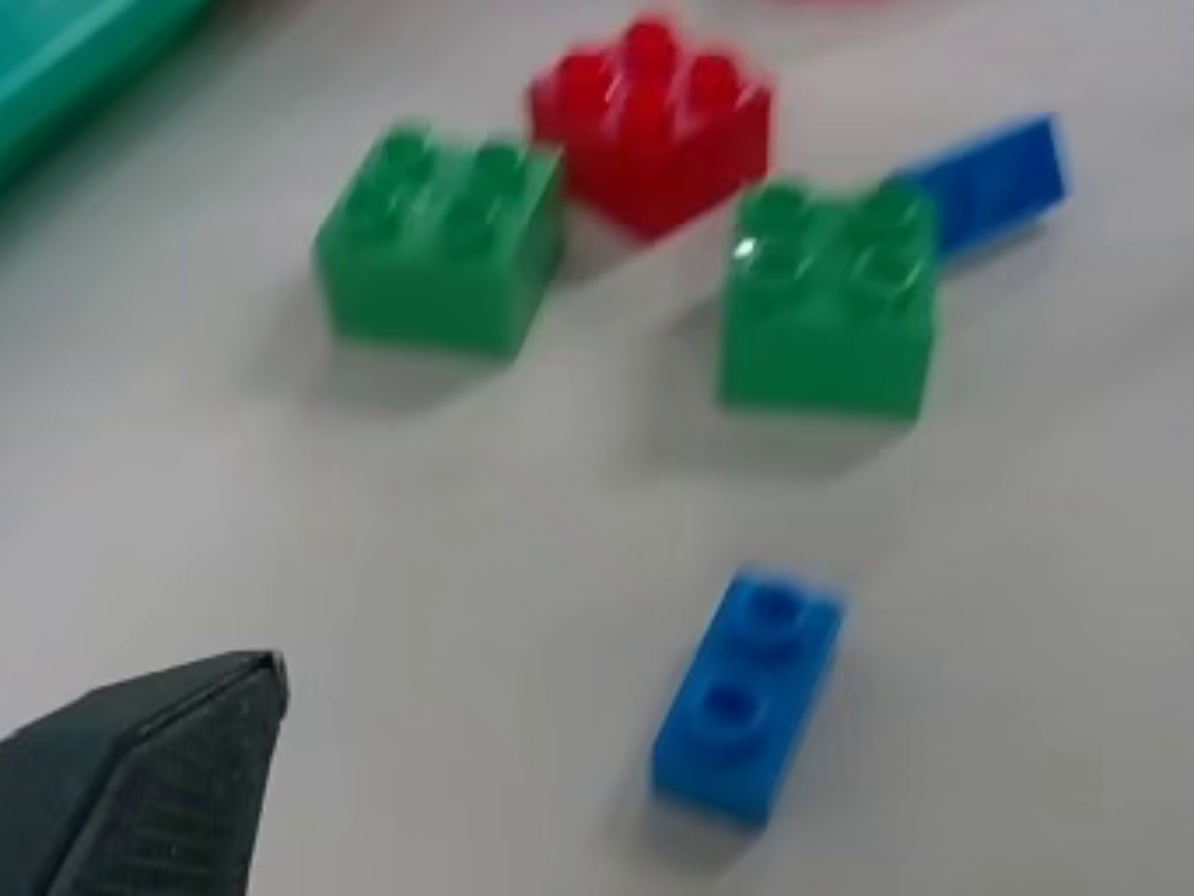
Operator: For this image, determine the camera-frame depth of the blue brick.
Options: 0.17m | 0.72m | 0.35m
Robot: 0.17m
